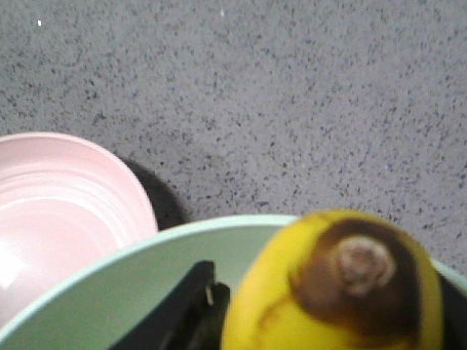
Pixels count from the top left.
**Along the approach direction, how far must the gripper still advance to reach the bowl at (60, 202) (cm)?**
16.3 cm.

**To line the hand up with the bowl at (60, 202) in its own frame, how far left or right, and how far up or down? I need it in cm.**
14.0 cm left / 5.5 cm down.

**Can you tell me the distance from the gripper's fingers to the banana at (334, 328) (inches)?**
1.8 in.

